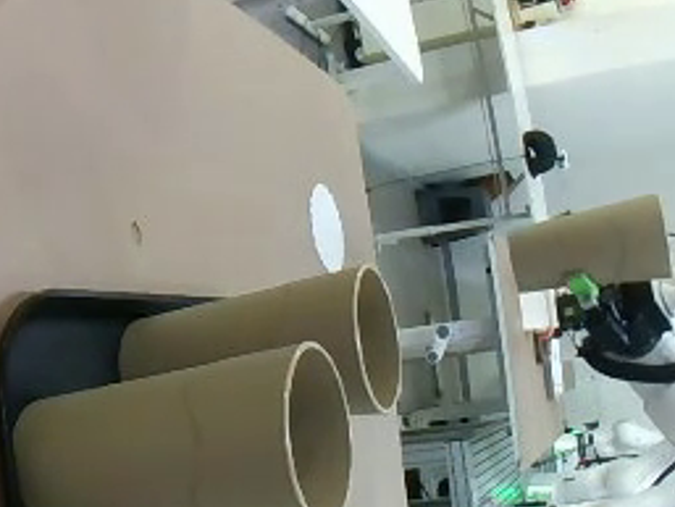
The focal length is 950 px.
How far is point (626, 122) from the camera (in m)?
4.511
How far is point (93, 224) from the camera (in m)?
0.579
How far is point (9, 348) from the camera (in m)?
0.475
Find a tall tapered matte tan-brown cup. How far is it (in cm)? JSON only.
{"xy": [237, 442], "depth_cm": 41.0}
